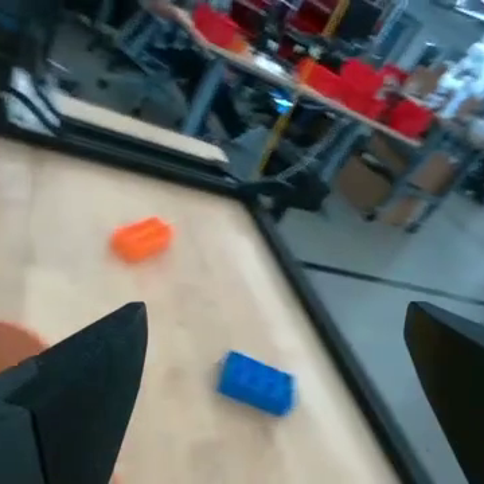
the blue block vertical alignment error from the tool axis, hand camera:
17 centimeters down
remaining fingertip advance to the blue block:
19 centimeters
